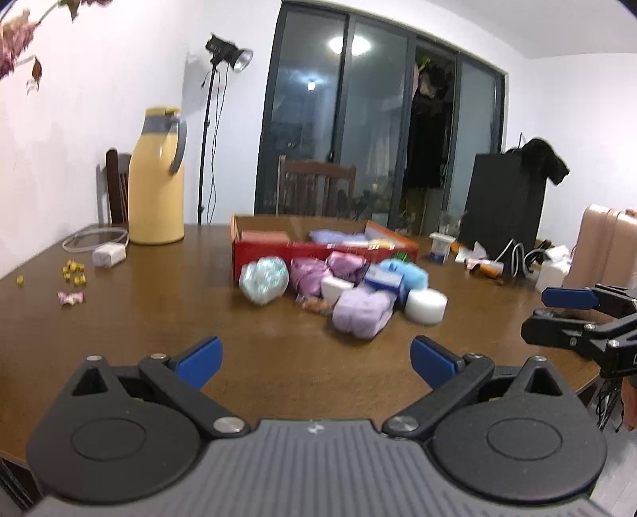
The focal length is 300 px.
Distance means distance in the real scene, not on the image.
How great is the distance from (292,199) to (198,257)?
1.132 meters

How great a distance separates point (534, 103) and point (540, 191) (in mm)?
2831

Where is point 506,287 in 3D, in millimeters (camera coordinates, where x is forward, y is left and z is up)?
(576, -430, -49)

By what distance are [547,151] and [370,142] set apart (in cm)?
187.2

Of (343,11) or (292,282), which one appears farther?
(343,11)

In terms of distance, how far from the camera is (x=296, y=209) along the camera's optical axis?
5.496 feet

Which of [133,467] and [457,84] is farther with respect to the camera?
[457,84]

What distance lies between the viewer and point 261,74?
5.842 ft

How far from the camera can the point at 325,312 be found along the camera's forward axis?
39.2cm

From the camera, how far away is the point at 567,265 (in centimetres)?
51.8

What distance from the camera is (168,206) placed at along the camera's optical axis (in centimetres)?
58.7

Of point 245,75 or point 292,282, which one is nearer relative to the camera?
point 292,282

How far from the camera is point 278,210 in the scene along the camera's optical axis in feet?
4.936

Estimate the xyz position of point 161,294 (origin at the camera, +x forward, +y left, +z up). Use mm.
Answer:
(389, 225, -41)

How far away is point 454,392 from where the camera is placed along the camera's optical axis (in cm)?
7.0

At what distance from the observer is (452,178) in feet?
8.155

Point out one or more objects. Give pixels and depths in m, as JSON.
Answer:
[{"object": "yellow thermos jug", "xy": [157, 199], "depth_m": 0.563}, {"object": "red box", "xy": [319, 251], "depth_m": 0.468}, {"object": "white charger", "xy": [108, 255], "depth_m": 0.436}, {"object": "lilac folded towel", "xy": [360, 312], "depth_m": 0.335}, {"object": "blue fluffy ball", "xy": [410, 273], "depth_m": 0.429}, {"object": "shiny pale ball", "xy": [264, 278], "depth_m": 0.383}]

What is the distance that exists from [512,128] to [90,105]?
10.885 ft
